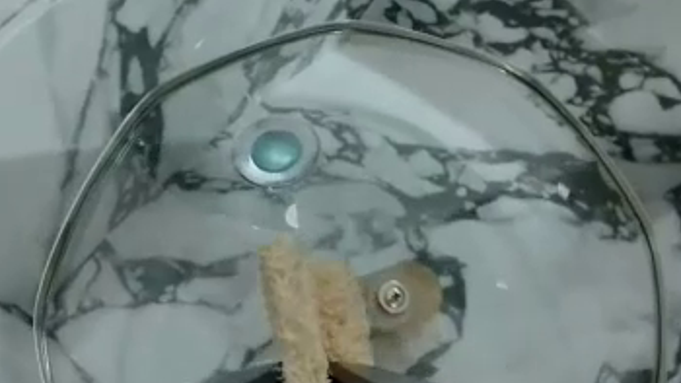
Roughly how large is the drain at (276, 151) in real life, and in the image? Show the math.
True size ≈ 5.9 cm
Edges: (234, 151), (318, 151)
Size in pixels = 318 - 234 = 84 px
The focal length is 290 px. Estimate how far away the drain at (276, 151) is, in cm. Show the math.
Depth = focal length * true size / size in pixels = 290 * 5.9 / 84 = 20.4 cm
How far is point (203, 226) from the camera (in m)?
0.18
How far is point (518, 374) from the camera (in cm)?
14.4
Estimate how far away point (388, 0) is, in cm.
24.3
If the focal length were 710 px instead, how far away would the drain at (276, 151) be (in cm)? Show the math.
Depth = focal length * true size / size in pixels = 710 * 5.9 / 84 = 49.9 cm
